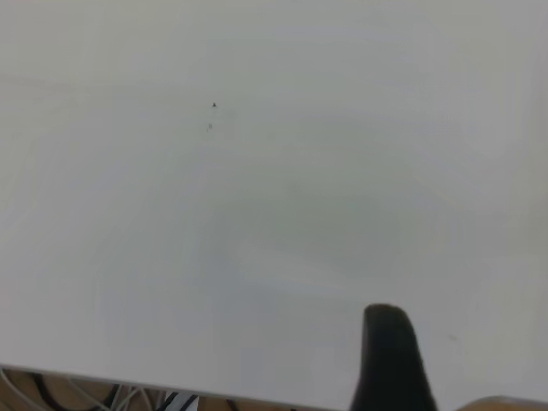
The photo places the spot at pixel (23, 334) at a depth of 47.4cm.
Comparing the spot at pixel (209, 146) and the spot at pixel (185, 373), the more distant object is the spot at pixel (209, 146).
The depth of the spot at pixel (31, 216) is 51.3cm.
The photo places the spot at pixel (15, 355) at a depth of 46.8cm.
The direct distance between the spot at pixel (298, 45) and the spot at pixel (31, 216) works out to 26.6cm.
Relative to the camera, the spot at pixel (519, 216) sits at a depth of 50.9cm.
